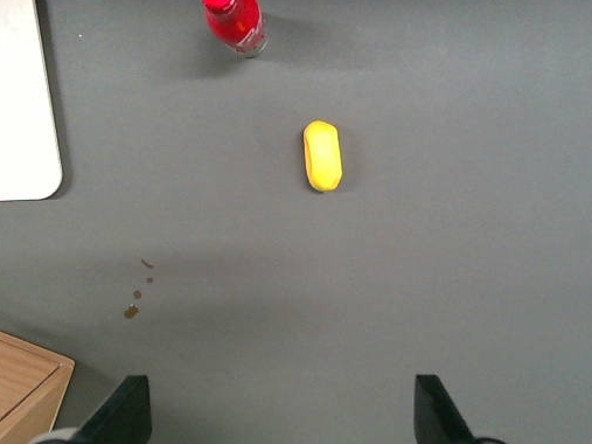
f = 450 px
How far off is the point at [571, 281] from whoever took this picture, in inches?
approximately 23.3 inches
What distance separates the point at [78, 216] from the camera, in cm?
approximately 58.4 centimetres
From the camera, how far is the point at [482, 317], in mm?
approximately 605 millimetres
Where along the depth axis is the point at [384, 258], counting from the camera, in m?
approximately 0.589 metres
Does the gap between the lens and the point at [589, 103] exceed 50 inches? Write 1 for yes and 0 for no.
0
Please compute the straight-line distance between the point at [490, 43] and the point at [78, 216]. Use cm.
approximately 55.4 centimetres
